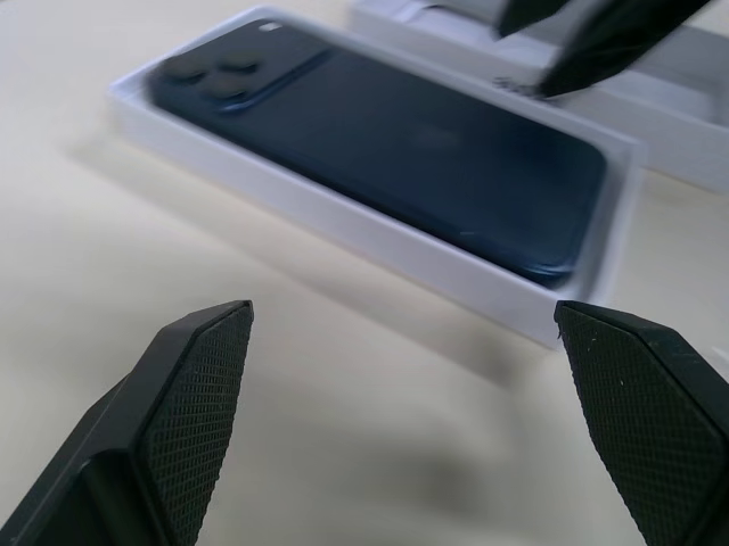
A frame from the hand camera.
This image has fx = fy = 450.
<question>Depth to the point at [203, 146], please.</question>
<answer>Around 14.8 cm</answer>
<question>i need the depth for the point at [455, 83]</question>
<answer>Around 19.3 cm</answer>
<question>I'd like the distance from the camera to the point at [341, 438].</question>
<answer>Around 10.6 cm</answer>
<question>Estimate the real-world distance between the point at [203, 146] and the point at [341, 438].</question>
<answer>Around 10.4 cm</answer>
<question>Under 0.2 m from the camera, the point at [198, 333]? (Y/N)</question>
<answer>Y</answer>
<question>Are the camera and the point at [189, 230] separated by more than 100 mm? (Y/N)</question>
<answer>Y</answer>
